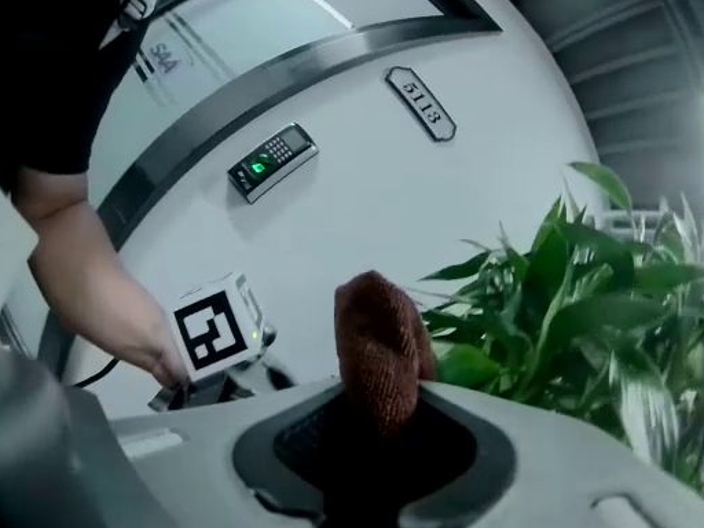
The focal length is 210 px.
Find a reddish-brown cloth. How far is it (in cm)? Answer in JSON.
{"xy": [378, 347], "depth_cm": 8.3}
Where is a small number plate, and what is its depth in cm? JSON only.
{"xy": [420, 102], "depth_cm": 49.0}
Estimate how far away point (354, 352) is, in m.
0.084
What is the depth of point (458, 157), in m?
0.547
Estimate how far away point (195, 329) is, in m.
0.132
